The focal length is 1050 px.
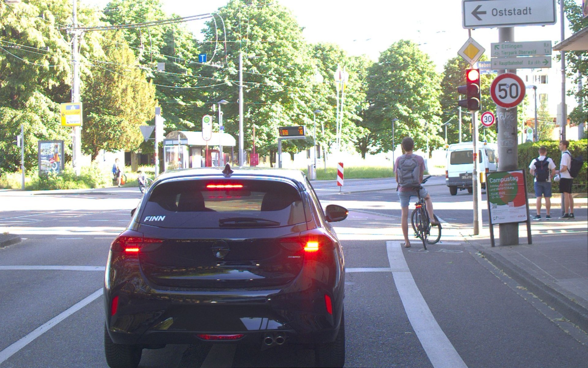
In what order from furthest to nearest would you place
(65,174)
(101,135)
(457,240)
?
(101,135) → (65,174) → (457,240)

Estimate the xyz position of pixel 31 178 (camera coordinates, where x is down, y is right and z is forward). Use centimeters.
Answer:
(-9, -1460, 5879)

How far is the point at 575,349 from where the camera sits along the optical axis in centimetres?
841

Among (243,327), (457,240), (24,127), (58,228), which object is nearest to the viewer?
(243,327)

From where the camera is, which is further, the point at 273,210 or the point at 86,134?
the point at 86,134

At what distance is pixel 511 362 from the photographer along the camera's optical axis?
7.95 m

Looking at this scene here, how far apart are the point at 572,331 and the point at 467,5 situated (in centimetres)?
905

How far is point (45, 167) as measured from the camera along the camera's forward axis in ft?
204

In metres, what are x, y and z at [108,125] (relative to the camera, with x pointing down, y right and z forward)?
(-3.25, -10.96, 62.68)

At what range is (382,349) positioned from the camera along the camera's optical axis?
27.9ft

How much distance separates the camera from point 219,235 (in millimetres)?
7070

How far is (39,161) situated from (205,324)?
189ft

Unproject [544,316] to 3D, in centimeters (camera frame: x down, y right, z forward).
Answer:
(132, 247, 1026)

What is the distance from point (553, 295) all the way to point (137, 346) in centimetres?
550

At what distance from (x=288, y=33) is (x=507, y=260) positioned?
62.3 m

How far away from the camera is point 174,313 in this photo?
6.97 m

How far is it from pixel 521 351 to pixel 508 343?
1.23 ft

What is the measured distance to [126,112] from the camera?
207 ft

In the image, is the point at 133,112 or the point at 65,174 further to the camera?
the point at 133,112

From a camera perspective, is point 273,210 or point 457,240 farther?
point 457,240

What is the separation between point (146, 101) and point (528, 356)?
56.9 meters

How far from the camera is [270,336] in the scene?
272 inches

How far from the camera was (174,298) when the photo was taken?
22.8ft
